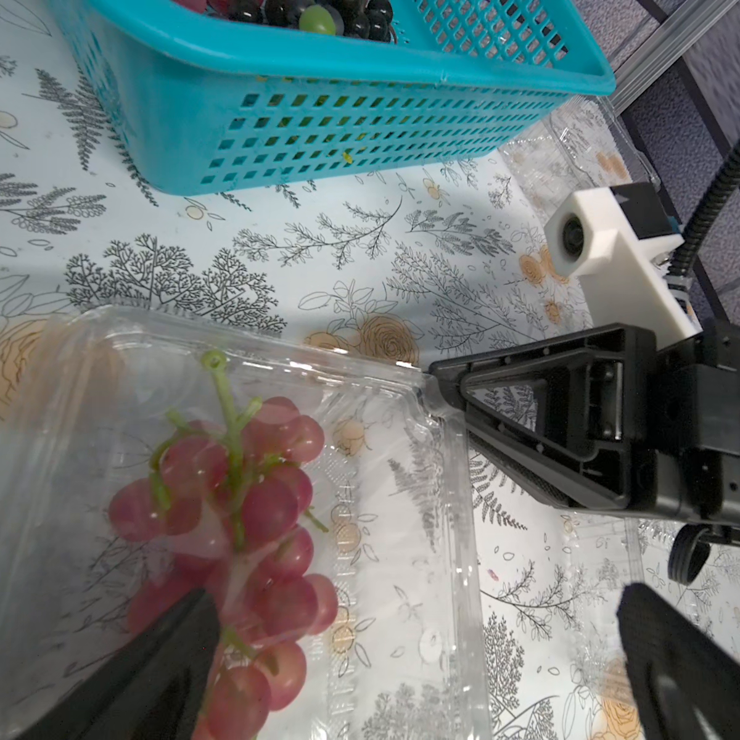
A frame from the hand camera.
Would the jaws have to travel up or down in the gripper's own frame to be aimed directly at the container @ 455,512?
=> The gripper should go down.
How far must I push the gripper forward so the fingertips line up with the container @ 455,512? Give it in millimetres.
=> Roughly 106mm ahead of the tips.
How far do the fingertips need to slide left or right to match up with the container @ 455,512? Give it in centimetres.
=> Probably 2.4cm to the right.
